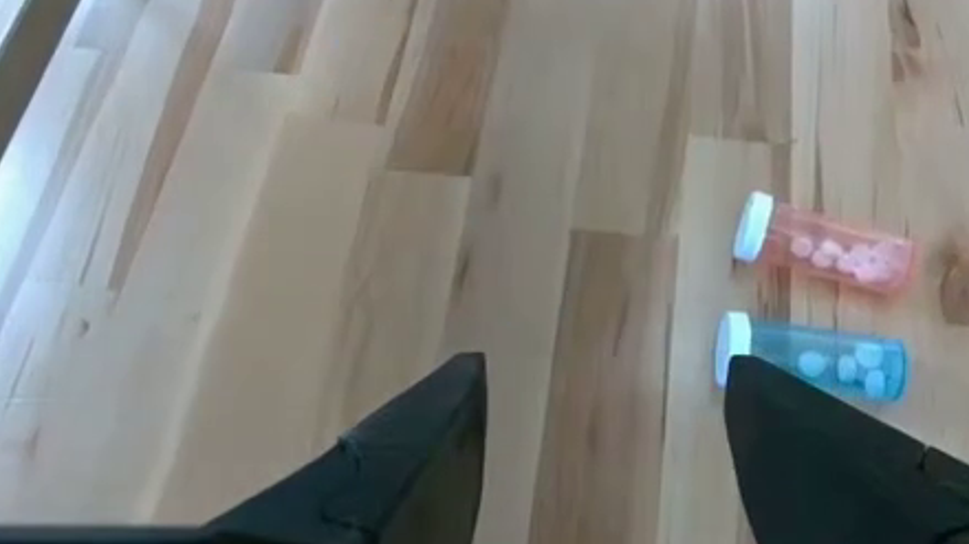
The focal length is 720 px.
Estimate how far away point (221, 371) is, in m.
0.27
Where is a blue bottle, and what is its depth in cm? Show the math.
Location: (851, 366)
Edge pixels: (716, 346), (909, 368)
Span in the image = √((909 − 716)² + (368 − 346)²) = 194 px
Physical span ≈ 6.7 cm
Distance from the camera = focal length × physical span ÷ span in the image = 720 × 6.7 ÷ 194 = 24.9 cm
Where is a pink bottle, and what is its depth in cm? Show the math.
Location: (787, 236)
Edge pixels: (741, 223), (912, 266)
Span in the image = √((912 − 741)² + (266 − 223)²) = 176 px
Physical span ≈ 6.6 cm
Distance from the camera = focal length × physical span ÷ span in the image = 720 × 6.6 ÷ 176 = 27.0 cm
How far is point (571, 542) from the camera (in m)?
0.24
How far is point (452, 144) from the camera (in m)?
0.31
